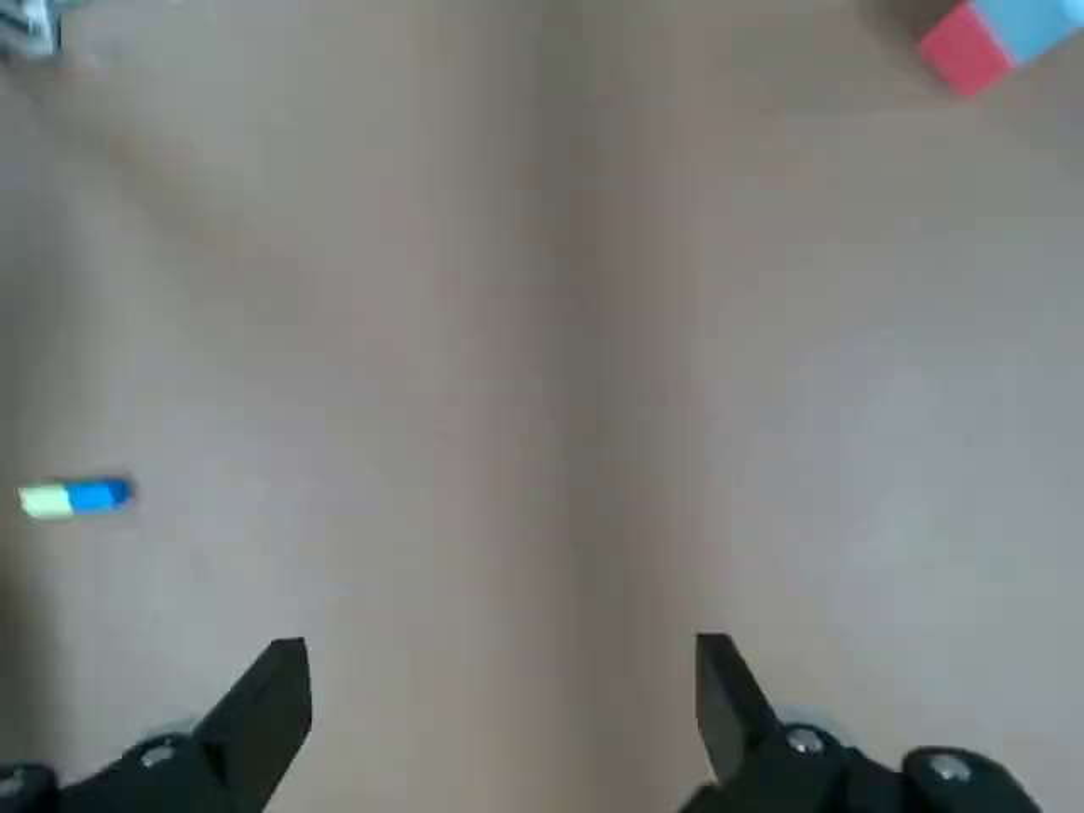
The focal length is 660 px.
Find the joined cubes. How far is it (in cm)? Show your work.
Pixel: (77, 495)
Endpoints: (21, 502), (134, 493)
Apparent size = sqrt((134 - 21)**2 + (502 - 493)**2) = 113 px
Real size ~ 10.1 cm
Distance = focal length * real size / apparent size = 660 * 10.1 / 113 = 59.0 cm
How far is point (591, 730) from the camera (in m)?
0.56
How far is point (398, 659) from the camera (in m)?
0.59
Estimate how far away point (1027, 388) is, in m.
0.52
